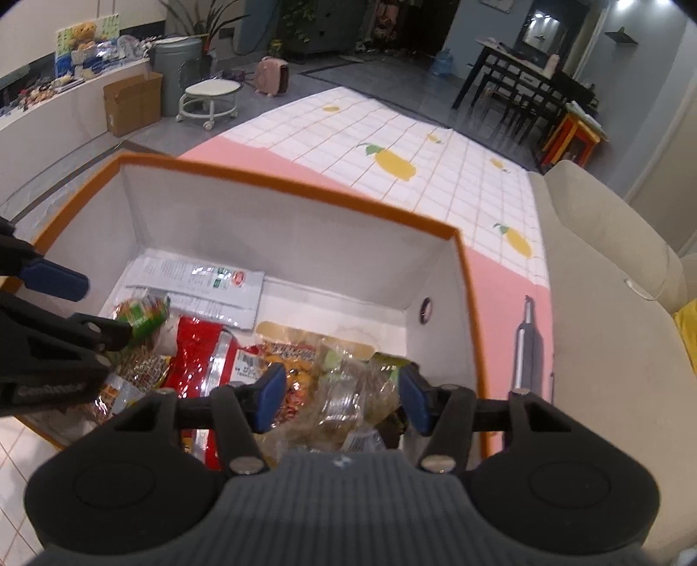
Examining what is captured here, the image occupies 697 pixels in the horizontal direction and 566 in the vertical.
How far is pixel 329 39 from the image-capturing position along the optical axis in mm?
2413

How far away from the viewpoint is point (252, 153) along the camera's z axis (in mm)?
443

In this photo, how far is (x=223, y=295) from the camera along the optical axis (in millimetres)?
273

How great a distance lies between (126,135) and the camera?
110.5cm

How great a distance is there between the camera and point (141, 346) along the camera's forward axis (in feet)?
0.63

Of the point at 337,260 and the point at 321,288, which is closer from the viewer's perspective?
the point at 337,260

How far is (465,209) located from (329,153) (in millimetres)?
234

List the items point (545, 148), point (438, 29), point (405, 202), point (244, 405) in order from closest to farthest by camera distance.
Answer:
1. point (244, 405)
2. point (405, 202)
3. point (545, 148)
4. point (438, 29)

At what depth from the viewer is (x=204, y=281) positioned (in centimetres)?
27.6

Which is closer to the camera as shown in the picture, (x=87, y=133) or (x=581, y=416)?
(x=581, y=416)

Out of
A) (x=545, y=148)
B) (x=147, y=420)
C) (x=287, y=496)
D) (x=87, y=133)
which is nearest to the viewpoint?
(x=287, y=496)

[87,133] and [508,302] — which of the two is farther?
[87,133]

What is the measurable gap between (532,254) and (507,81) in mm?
3445

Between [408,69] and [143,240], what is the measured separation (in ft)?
13.17

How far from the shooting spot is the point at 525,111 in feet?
8.63

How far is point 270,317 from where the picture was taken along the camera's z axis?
27.9cm

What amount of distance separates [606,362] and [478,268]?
9.98 inches

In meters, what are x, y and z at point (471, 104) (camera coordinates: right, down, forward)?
(1.331, -1.976, 2.797)

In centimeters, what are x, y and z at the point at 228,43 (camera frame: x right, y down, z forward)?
(-84.8, -184.7, 177.1)

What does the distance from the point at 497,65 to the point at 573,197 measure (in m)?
2.87

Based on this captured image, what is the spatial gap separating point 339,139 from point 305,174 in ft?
0.50

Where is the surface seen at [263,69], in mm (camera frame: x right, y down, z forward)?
(-460, -1292, 1510)

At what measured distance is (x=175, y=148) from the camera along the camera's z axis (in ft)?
3.57
